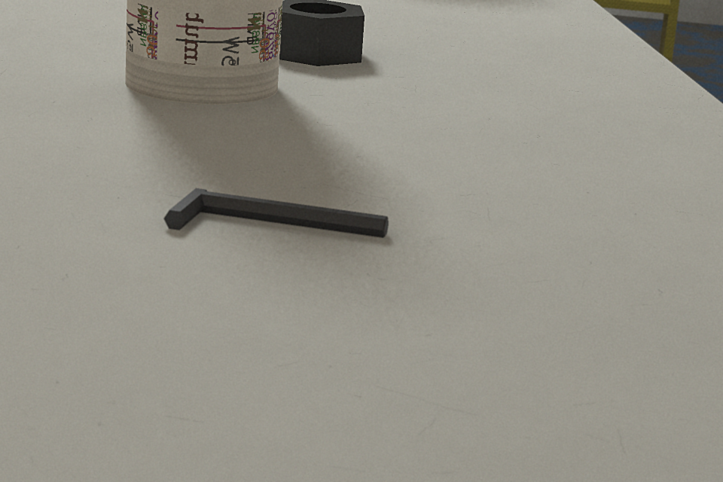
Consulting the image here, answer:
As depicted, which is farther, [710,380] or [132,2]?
[132,2]

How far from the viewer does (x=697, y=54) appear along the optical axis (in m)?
3.906

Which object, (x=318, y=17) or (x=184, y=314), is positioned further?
(x=318, y=17)

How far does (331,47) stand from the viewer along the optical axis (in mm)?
712

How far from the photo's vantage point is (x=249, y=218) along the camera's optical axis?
510 millimetres

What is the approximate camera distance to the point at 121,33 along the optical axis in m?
0.747

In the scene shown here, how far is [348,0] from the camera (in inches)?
33.81

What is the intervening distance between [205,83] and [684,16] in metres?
3.786

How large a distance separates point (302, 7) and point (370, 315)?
0.320m

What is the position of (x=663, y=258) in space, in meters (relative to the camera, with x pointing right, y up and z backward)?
(0.089, -0.005, -0.501)

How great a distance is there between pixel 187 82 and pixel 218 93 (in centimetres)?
1.2

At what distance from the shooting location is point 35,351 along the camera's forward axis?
403 mm

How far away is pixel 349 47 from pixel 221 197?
222 millimetres

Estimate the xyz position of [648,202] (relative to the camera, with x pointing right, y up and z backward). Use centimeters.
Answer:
(9.4, 1.2, -55.5)

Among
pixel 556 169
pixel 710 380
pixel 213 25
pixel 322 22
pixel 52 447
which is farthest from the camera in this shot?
pixel 322 22

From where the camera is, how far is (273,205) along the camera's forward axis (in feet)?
1.661

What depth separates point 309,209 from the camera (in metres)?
0.504
